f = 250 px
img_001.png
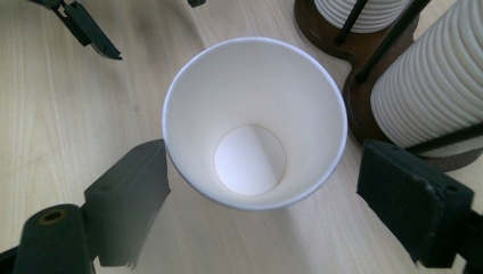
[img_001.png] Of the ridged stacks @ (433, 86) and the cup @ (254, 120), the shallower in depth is the ridged stacks.
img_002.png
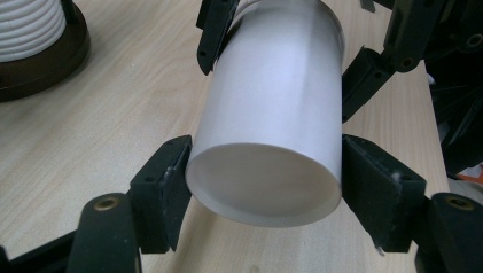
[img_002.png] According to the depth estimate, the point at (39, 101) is 0.151m from the camera.
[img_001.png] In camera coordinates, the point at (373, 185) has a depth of 0.085m.
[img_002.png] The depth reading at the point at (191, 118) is 0.175m.
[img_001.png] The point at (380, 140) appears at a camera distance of 0.179m.
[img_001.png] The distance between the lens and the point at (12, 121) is 0.200m.
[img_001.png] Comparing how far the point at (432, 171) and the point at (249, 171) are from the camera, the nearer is the point at (432, 171).
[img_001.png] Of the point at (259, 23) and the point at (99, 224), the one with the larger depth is the point at (259, 23).
